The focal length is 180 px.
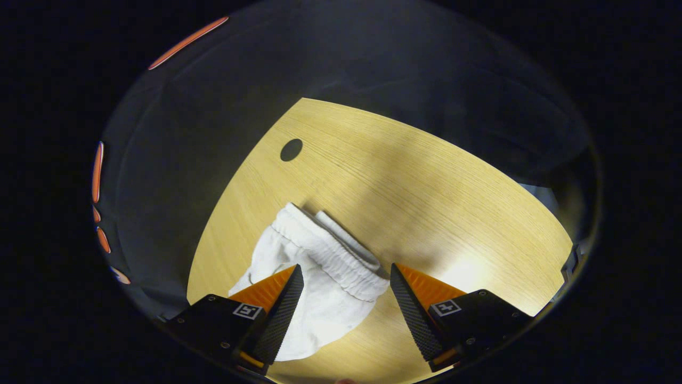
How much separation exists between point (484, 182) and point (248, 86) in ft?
1.535

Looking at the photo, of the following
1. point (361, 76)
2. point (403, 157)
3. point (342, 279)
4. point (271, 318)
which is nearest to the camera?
point (271, 318)

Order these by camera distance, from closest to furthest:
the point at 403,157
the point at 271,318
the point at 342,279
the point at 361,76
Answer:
1. the point at 271,318
2. the point at 342,279
3. the point at 403,157
4. the point at 361,76

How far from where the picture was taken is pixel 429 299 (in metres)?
0.073

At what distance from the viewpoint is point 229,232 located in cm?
30.4

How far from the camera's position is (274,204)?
27.8 centimetres

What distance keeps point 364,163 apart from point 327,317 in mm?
237

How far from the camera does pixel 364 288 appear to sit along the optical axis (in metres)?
0.157

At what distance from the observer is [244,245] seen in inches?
10.71

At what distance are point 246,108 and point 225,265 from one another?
39.7 cm

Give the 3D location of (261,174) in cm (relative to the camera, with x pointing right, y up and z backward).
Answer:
(-16.6, 5.1, -32.3)

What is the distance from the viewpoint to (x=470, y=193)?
0.545 ft

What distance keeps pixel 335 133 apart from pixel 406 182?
164 millimetres

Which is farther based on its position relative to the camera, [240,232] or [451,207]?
[240,232]

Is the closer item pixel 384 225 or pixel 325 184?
pixel 384 225

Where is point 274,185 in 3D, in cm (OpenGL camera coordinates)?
(-12.5, 2.3, -29.5)

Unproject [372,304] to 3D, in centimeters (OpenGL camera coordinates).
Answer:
(3.5, -14.1, -15.7)

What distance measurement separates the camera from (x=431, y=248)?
166mm

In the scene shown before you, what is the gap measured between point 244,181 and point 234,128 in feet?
0.469

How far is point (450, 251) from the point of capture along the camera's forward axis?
6.10 inches

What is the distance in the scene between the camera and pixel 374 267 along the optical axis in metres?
0.172

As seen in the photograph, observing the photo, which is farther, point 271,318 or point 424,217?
point 424,217

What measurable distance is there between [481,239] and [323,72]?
0.517 m
